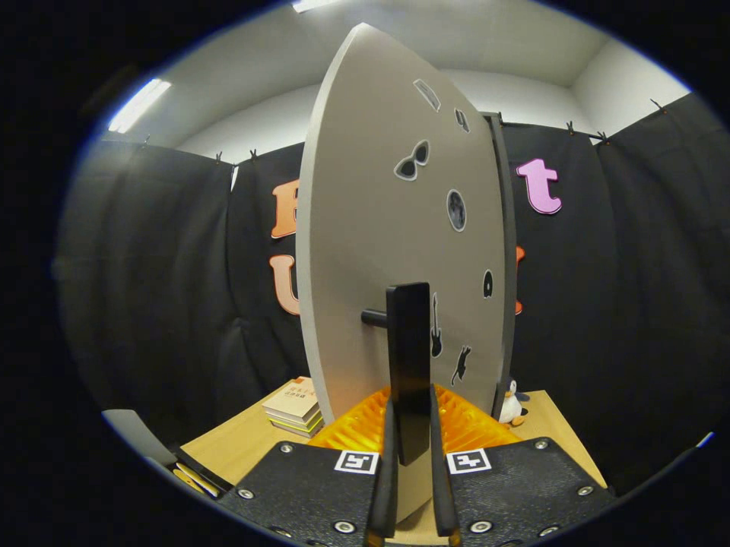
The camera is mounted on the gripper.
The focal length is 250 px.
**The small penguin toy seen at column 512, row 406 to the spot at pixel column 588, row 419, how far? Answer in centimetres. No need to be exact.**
67 cm.

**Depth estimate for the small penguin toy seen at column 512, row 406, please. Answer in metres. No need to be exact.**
0.51 m.

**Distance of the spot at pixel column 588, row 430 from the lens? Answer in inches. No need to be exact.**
22 in.

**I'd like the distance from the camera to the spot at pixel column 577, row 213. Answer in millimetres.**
645 mm.

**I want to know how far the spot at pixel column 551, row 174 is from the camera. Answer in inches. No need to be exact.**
27 in.

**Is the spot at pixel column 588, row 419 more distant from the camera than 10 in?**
Yes.

